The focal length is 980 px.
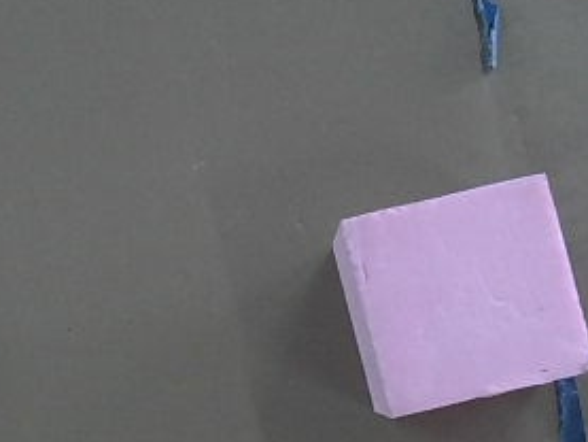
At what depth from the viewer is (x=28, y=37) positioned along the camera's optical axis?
35.6 cm

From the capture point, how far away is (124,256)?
0.344 m

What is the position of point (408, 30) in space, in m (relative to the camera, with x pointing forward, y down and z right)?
(0.357, -0.067, 0.041)

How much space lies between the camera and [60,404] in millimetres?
335

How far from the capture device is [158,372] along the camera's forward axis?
1.107 ft

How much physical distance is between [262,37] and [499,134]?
0.091m

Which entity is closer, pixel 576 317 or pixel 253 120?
pixel 576 317

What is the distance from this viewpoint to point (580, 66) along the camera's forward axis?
0.355 m

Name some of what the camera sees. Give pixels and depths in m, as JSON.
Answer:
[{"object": "pink block", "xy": [468, 292], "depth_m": 0.282}]

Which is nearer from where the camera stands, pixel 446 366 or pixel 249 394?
pixel 446 366

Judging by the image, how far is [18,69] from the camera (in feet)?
1.161

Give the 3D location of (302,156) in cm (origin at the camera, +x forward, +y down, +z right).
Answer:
(35.0, -2.2, 0.3)

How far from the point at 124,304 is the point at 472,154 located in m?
0.133

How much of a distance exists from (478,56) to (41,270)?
0.170 metres

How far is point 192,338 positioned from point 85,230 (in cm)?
5.2

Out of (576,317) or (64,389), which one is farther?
(64,389)

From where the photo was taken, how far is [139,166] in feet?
1.144

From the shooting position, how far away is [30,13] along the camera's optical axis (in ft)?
1.172
